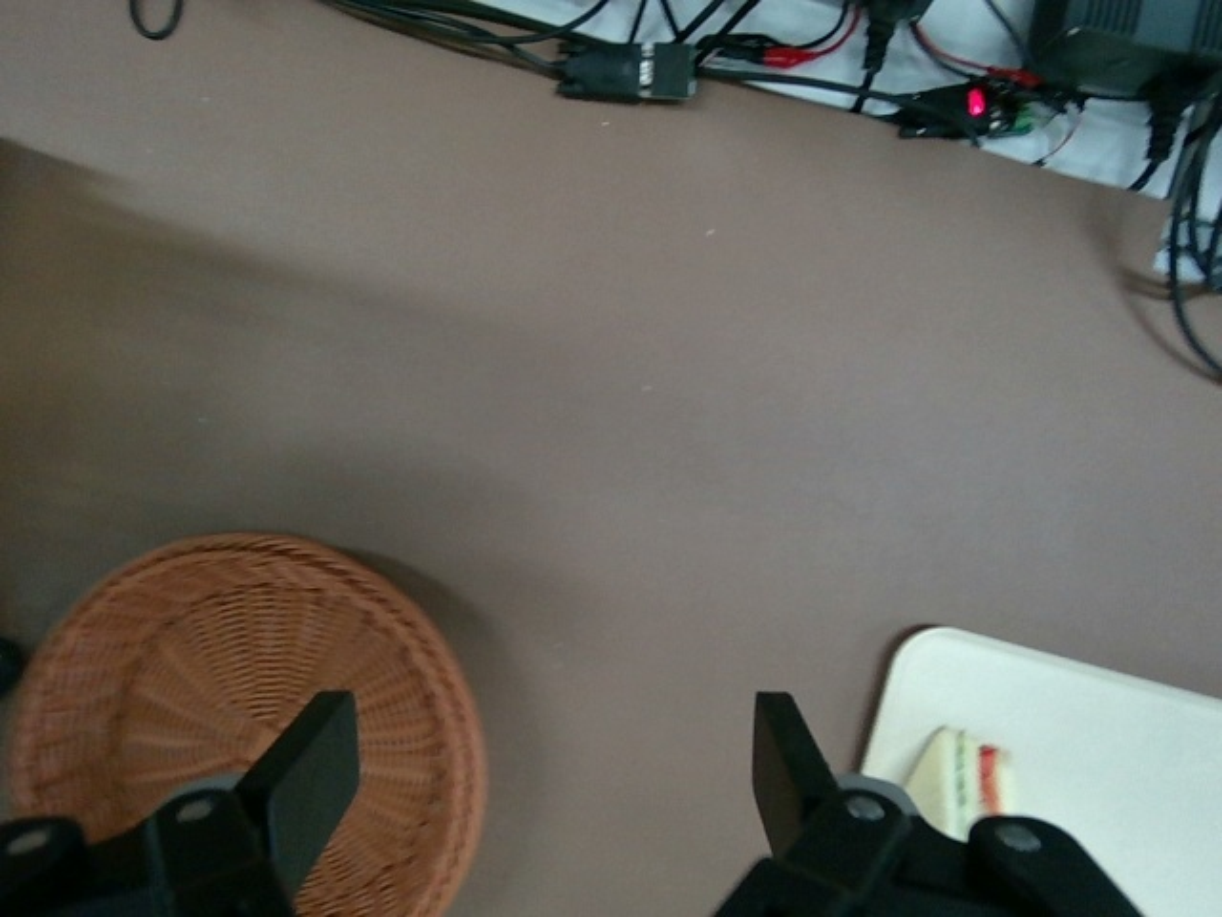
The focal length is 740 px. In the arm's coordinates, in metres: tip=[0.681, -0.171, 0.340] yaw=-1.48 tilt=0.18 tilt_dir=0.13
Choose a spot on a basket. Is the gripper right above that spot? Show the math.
Basket: pixel (193, 669)
Going straight down, the gripper lands at: (600, 554)
Error right in the picture ≈ -0.271 m
Error up in the picture ≈ -0.072 m
Picture right, in the arm's axes = (cos(yaw), sin(yaw)) = (cos(-1.48), sin(-1.48)) = (0.091, -0.996)
Picture up, in the arm's axes = (-sin(yaw), cos(yaw)) = (0.996, 0.091)
Move = error right × picture right + error up × picture up = -0.271 × (0.091, -0.996) + (-0.072) × (0.996, 0.091) = (-0.096, 0.263) m
Goal = tip + move = (0.681, -0.171) + (-0.096, 0.263) = (0.585, 0.092) m
Distance to move = √((-0.096)² + 0.263²) = 0.280 m
Lined up (within 0.02 m)? 0.280 ≥ 0.02, so no
